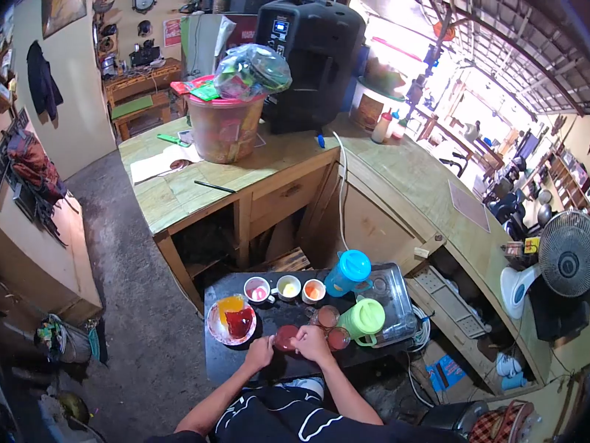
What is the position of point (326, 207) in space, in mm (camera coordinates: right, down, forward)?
(150, -66, 1091)

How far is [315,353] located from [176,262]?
1.630 feet

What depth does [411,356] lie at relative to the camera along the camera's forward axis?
118.3 cm

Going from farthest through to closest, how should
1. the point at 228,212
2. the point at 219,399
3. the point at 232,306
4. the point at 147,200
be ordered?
the point at 228,212
the point at 232,306
the point at 147,200
the point at 219,399

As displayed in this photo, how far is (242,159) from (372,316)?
63.9cm

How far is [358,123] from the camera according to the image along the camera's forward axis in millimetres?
995

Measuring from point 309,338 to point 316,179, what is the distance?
0.678 metres

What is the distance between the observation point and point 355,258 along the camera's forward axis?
70.6cm

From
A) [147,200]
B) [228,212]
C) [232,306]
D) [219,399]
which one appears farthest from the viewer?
[228,212]

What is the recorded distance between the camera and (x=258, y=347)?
558 millimetres

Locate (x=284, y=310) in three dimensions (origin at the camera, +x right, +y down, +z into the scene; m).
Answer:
(-0.036, 0.311, 0.753)

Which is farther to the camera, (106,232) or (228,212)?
(106,232)

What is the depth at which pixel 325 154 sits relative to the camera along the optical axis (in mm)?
874

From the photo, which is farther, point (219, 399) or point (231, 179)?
point (231, 179)

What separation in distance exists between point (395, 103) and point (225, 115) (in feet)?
2.486

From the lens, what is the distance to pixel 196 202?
59.4cm

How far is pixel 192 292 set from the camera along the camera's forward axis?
35.04 inches

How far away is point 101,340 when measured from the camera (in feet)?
2.935

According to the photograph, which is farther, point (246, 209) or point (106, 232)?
point (106, 232)

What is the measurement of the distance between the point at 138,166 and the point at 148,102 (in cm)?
205.3

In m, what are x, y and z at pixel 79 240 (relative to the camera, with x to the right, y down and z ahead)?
(-1.604, 0.144, 1.113)

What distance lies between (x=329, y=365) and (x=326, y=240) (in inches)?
29.65

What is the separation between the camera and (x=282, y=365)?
2.129 feet
